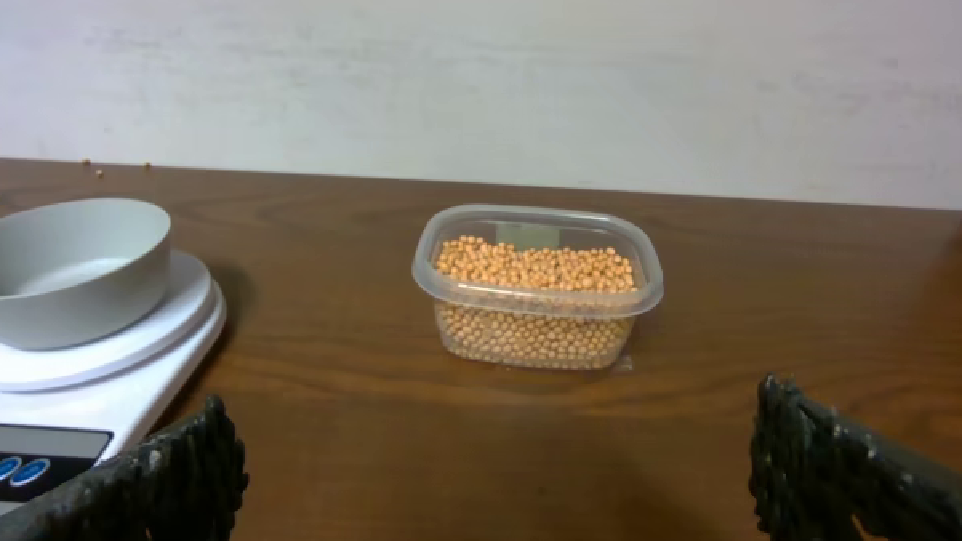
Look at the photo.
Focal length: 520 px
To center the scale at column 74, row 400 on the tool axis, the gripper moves 8.9 inches to the left and 4.6 inches down.
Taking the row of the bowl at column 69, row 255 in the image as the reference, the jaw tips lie below it.
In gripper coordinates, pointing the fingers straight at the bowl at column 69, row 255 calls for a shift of 11.2 inches to the left and 2.8 inches down.
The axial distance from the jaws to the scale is 6.0 inches.
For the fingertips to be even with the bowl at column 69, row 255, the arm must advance 9.7 inches.
